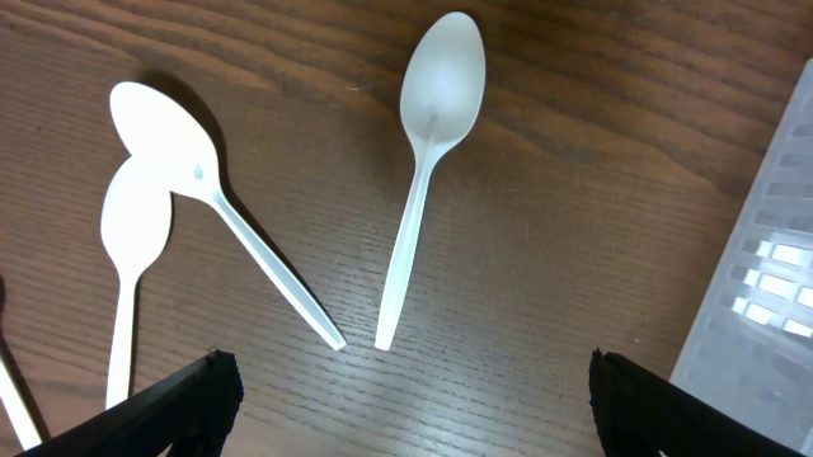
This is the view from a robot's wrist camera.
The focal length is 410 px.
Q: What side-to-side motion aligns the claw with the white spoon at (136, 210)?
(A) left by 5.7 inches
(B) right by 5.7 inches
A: (A)
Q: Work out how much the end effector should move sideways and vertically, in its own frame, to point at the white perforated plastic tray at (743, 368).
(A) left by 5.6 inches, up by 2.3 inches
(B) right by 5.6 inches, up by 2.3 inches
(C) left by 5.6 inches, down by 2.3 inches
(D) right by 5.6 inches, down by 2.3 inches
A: (D)
